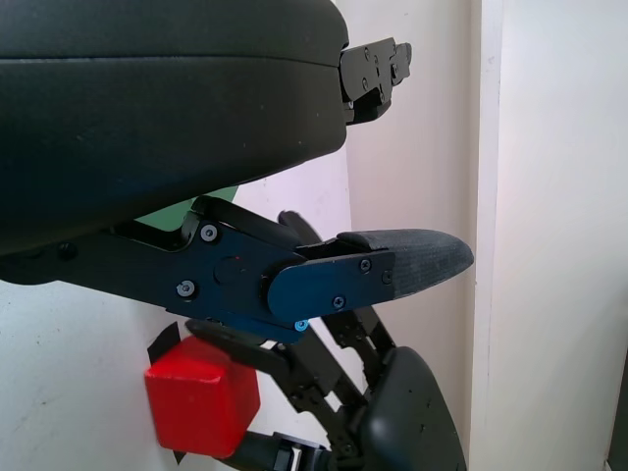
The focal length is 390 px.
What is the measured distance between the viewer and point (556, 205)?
61.7 centimetres

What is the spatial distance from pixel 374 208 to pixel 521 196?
0.238 meters

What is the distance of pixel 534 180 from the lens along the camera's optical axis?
61.1cm

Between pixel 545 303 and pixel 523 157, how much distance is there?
0.861 feet

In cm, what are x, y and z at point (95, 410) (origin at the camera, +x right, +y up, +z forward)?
(-10.1, -8.3, 17.6)

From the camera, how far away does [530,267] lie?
0.653 meters

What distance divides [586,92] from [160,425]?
681 mm

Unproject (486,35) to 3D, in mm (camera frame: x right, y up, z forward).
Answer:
(238, 270, 527)

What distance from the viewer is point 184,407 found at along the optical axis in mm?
199

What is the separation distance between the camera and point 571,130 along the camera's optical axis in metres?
0.583

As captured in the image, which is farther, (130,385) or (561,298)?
(561,298)

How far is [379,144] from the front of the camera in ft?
2.045

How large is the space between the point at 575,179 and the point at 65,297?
68.9 cm

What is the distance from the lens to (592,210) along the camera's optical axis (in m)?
0.612

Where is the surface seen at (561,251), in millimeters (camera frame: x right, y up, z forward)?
(414, -34, 638)

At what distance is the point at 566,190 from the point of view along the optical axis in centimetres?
60.9

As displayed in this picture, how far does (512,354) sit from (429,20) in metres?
0.591

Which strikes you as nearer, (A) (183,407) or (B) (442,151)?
(A) (183,407)

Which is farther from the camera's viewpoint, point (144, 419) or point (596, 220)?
point (596, 220)

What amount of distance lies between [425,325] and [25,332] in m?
0.622

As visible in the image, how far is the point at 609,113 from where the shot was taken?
0.569 m
